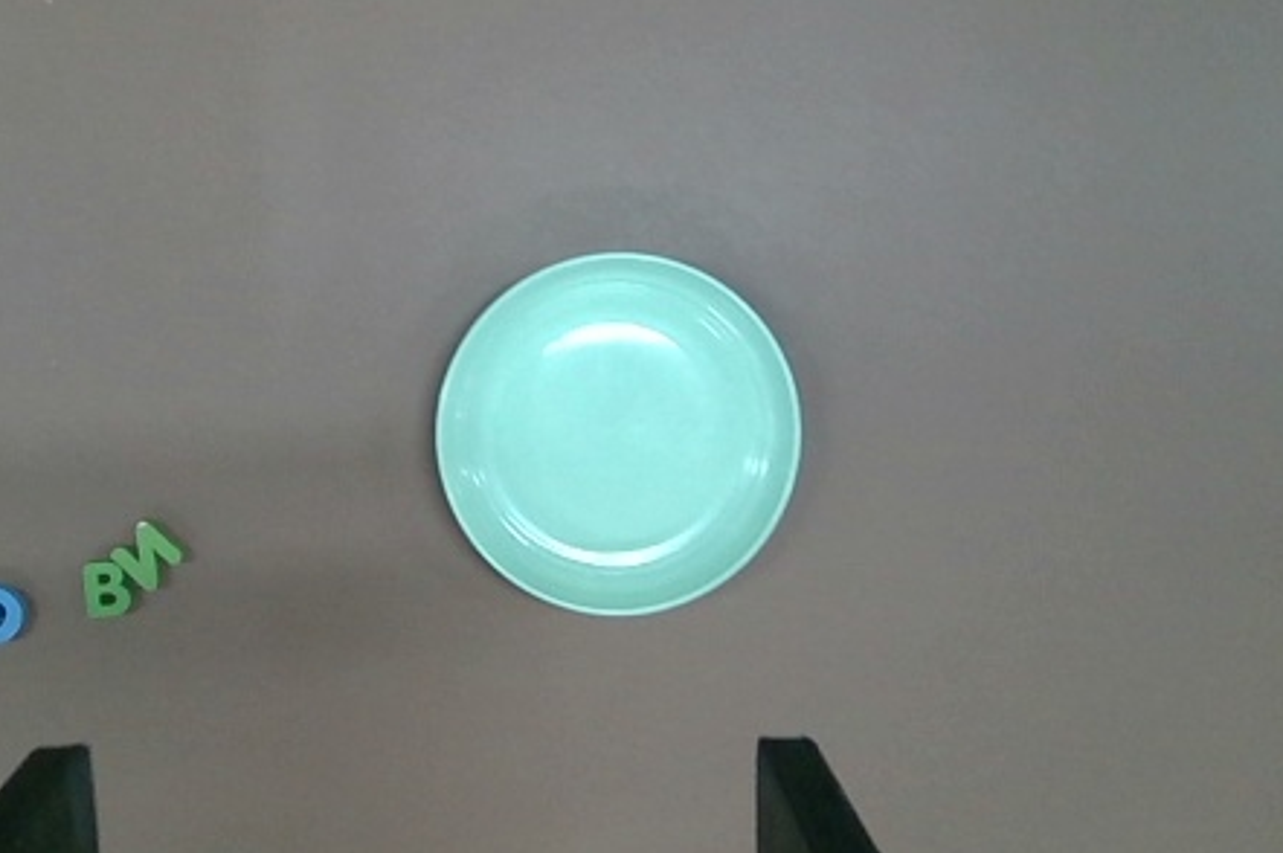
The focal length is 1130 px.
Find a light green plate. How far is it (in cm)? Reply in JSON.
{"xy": [619, 419], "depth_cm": 63.2}
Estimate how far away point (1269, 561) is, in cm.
64.5
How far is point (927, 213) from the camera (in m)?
0.632
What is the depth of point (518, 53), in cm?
62.4
